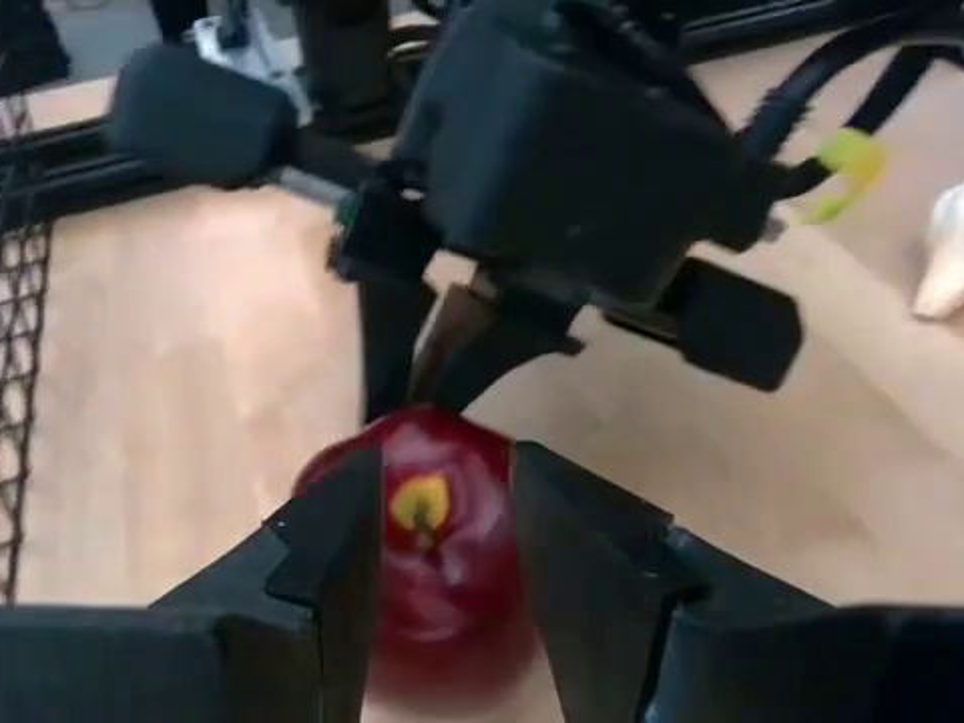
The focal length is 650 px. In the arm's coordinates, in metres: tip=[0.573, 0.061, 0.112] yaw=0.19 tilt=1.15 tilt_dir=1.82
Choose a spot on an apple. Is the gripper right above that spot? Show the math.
Apple: at (436, 533)
Going straight down, the gripper lands at: (456, 521)
Offset right in the image ~ -0.004 m
Offset up in the image ~ -0.002 m
Image right, in the arm's axes = (cos(yaw), sin(yaw)) = (cos(0.19), sin(0.19)) = (0.982, 0.189)
Image up, in the arm's axes = (-sin(yaw), cos(yaw)) = (-0.189, 0.982)
Move = offset right * image right + offset up * image up = -0.004 * (0.982, 0.189) + (-0.002) * (-0.189, 0.982) = (-0.004, -0.003) m
Target = tip + move = (0.573, 0.061) + (-0.004, -0.003) = (0.569, 0.058) m
Length of the move = sqrt((-0.004)**2 + (-0.003)**2) = 0.005 m
Lined up (within 0.02 m)? 0.005 < 0.02, so yes
